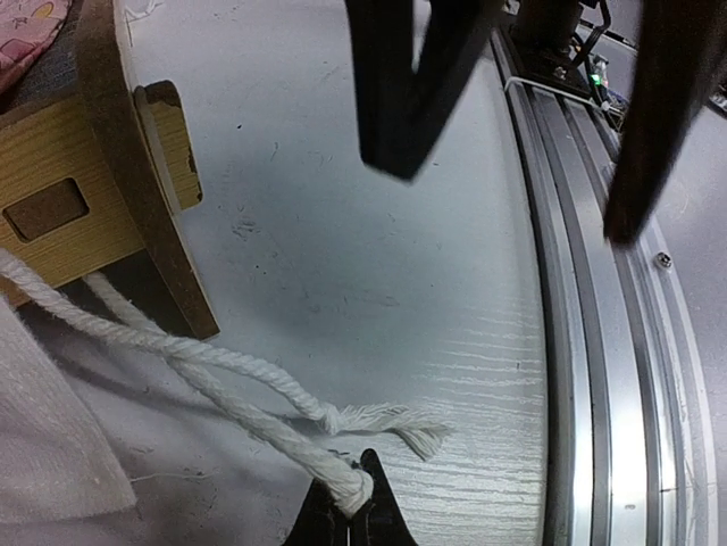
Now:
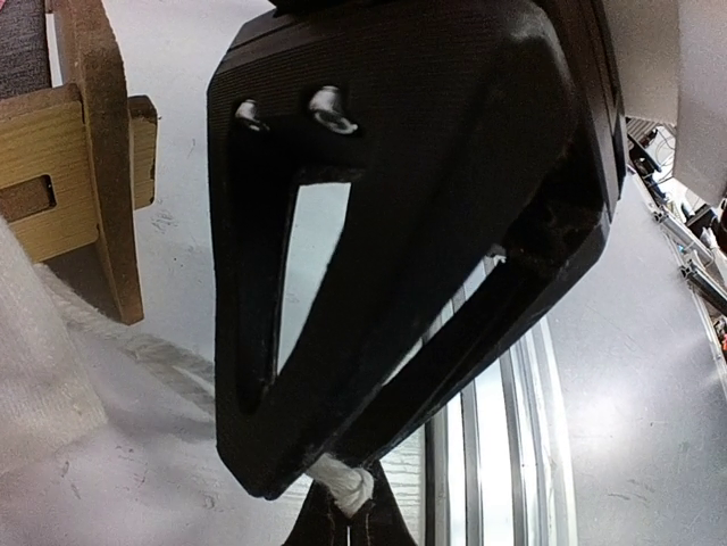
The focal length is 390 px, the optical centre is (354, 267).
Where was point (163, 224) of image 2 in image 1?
[244, 231]
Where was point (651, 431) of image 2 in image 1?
out of view
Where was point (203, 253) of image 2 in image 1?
[289, 257]
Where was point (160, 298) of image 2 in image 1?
[240, 309]
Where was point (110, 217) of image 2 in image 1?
[143, 216]
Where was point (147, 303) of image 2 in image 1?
[224, 314]
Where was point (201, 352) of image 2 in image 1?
[284, 365]
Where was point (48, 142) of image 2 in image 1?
[60, 143]
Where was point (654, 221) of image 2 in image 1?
out of view
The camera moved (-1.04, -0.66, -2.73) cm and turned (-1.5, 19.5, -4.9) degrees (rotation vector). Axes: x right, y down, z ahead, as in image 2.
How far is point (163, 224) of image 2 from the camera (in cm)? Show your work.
Match in image 1: (244, 231)
Lens distortion: too large to triangulate
Depth ≈ 17.4 cm
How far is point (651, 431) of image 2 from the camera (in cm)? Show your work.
Match in image 1: out of view, so can't triangulate
Depth ≈ 22.5 cm
